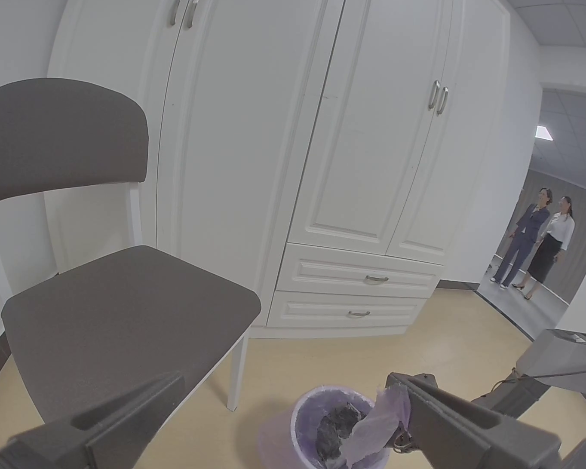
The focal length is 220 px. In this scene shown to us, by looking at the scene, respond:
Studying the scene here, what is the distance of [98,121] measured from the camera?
1.067 feet

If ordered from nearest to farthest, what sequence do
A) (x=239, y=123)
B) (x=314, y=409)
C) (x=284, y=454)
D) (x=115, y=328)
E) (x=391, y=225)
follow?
(x=115, y=328), (x=284, y=454), (x=314, y=409), (x=239, y=123), (x=391, y=225)

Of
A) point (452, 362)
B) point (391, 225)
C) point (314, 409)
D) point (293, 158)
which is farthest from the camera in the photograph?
point (452, 362)

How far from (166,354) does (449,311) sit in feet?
6.250

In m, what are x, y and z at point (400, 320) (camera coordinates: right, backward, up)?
(0.553, -1.014, -0.418)

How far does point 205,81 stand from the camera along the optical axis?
0.493 m

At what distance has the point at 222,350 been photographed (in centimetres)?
28.4

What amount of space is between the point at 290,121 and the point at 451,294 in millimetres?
2111

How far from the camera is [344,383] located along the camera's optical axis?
28.52 inches

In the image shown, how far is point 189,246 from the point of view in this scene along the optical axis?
639 mm

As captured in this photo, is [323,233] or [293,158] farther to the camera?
[323,233]

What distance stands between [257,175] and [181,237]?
0.290 m

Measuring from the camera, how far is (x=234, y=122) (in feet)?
1.806

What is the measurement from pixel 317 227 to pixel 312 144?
25.2 cm

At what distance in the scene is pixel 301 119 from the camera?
1.926 feet

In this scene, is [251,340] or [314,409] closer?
[314,409]

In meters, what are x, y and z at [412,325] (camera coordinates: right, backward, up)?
(0.735, -1.190, -0.531)

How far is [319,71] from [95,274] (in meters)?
0.719

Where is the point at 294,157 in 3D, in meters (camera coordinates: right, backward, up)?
(0.005, -0.622, 0.218)

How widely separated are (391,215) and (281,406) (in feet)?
2.475

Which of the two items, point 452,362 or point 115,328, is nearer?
point 115,328

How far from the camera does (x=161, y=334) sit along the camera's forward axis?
26.3cm

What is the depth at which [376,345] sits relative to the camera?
3.155 feet
